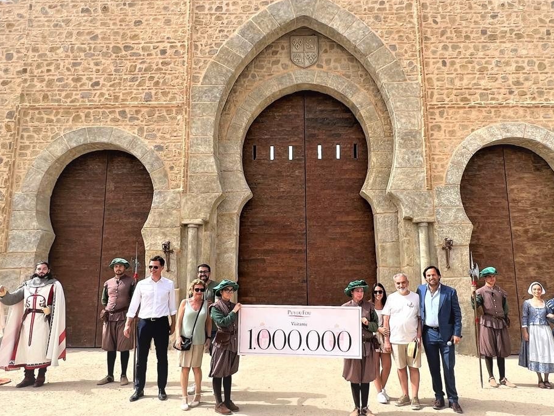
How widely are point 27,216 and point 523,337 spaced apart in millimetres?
9042

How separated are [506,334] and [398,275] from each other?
2.18 meters

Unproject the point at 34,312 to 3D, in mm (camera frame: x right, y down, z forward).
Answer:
(-3386, 1473, 5957)

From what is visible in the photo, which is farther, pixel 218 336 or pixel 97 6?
pixel 97 6

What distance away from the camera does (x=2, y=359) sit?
230 inches

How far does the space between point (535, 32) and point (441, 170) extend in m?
3.75

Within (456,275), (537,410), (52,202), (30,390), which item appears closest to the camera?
(537,410)

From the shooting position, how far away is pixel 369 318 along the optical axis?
4511 millimetres

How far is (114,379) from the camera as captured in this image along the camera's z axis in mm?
6122

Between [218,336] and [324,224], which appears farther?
[324,224]

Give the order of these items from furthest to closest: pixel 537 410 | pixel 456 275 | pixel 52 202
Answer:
pixel 52 202
pixel 456 275
pixel 537 410

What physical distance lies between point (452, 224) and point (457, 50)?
3.77 meters

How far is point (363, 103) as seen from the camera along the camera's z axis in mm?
8556

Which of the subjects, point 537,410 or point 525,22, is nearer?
point 537,410

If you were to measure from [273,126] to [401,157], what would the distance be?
2.93m

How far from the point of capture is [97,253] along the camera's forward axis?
8.64m

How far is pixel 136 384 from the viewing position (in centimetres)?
514

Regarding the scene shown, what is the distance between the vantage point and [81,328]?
8.40 m

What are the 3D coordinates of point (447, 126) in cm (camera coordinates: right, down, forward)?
(352, -167, 806)

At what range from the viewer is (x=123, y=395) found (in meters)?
5.29

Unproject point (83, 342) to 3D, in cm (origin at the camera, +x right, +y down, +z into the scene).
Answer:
(-382, 268, 835)

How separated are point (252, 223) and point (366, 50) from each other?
4.36m

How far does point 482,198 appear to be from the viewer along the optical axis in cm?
821
